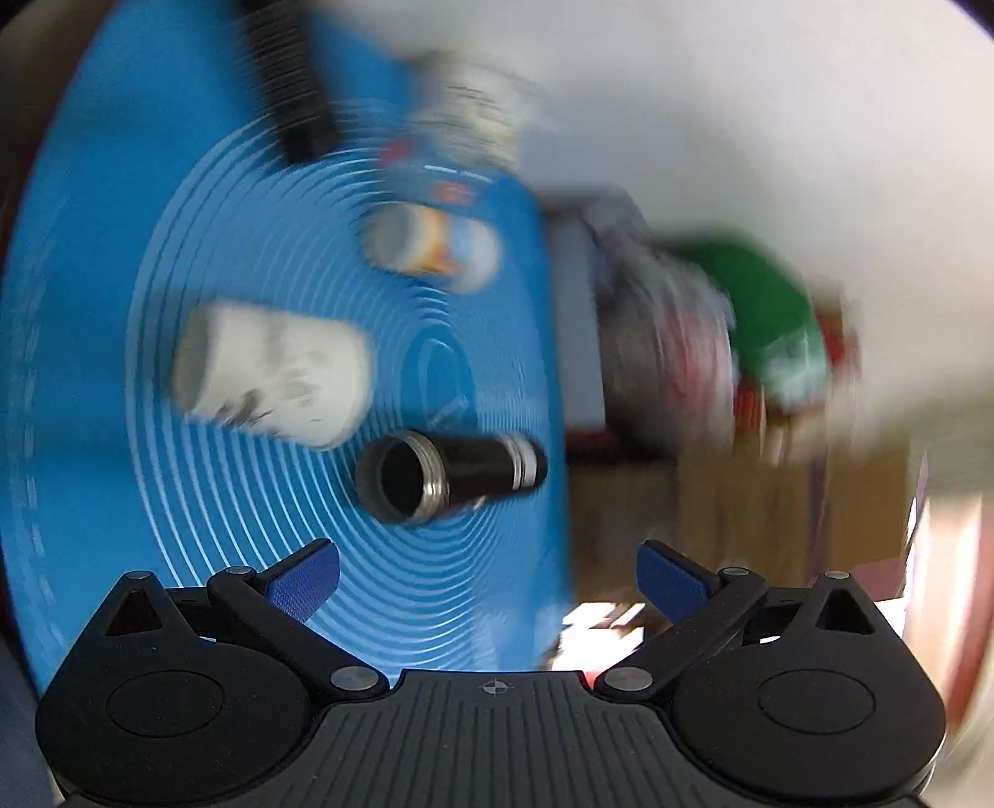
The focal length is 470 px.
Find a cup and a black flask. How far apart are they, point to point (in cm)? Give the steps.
Cup: pixel (273, 372), depth ≈ 18.2 cm
Black flask: pixel (448, 478), depth ≈ 30.8 cm
Offset across the image ≈ 8.4 cm
Depth offset = 30.8 - 18.2 = 12.6 cm
Straight-line distance = sqrt(offset across the image^2 + depth offset^2) = sqrt(8.4^2 + 12.6^2) = 15.1 cm
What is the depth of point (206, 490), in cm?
20.1
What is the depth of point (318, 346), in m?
0.202
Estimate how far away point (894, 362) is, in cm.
125.0
